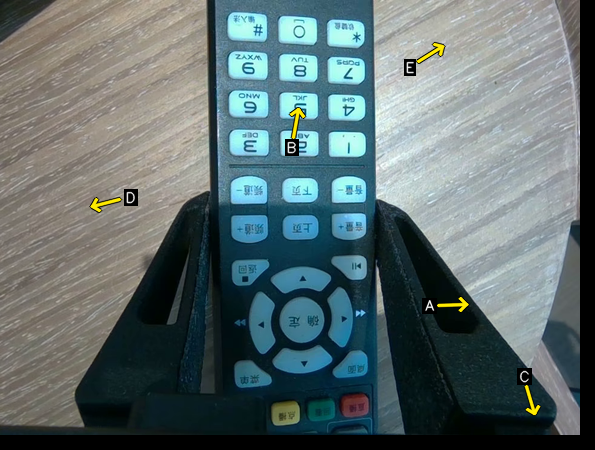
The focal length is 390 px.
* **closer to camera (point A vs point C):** point C
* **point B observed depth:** 12.7 centimetres
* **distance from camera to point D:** 13.8 centimetres
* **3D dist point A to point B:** 7.5 centimetres
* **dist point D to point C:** 13.8 centimetres
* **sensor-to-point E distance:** 14.9 centimetres
